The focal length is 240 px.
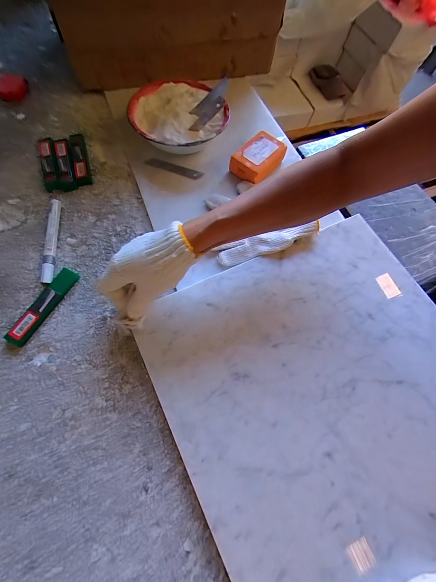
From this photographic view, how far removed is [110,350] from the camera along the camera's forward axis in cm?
31.8

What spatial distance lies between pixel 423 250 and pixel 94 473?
30.69 inches

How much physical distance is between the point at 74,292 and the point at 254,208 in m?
0.27

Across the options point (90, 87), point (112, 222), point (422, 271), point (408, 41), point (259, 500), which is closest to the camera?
point (259, 500)

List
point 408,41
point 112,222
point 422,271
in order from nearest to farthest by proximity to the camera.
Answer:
point 112,222, point 422,271, point 408,41

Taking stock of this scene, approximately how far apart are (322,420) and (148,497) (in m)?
0.21

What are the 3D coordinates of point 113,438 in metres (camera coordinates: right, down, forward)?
(-0.121, 0.171, 0.281)

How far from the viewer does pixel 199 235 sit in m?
0.25

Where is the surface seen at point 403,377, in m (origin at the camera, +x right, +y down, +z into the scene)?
(0.238, 0.111, 0.312)

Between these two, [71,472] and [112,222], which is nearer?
[71,472]

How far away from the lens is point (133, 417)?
29.0cm

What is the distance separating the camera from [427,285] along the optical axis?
0.46 metres

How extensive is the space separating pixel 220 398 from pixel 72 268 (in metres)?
0.28

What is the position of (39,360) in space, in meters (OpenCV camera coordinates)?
(-0.227, 0.088, 0.309)

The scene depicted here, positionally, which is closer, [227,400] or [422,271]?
[227,400]

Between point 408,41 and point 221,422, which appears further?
point 408,41

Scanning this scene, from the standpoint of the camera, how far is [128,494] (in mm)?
263

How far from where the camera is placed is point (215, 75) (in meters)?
0.51

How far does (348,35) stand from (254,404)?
1754 mm

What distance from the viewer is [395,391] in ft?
1.00

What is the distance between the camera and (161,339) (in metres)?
0.30

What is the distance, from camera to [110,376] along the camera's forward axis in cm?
30.6

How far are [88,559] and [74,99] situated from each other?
71.3 centimetres
